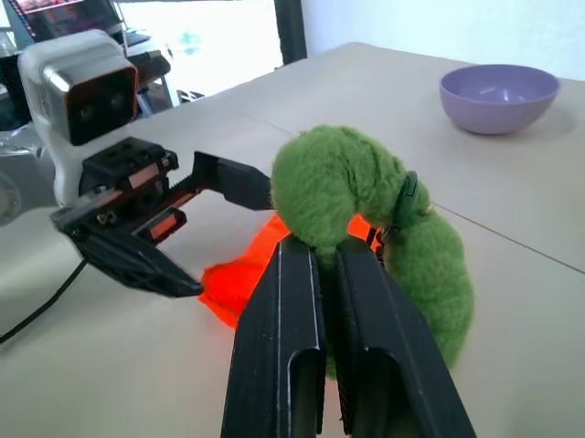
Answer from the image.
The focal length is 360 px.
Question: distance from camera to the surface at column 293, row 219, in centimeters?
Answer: 8.9

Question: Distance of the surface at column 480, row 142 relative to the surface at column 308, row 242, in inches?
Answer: 17.2

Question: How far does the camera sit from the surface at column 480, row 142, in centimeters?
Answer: 44.2

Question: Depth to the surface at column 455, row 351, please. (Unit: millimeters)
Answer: 100

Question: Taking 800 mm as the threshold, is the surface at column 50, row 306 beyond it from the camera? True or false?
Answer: false

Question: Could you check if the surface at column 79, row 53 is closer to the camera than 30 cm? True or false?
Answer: true

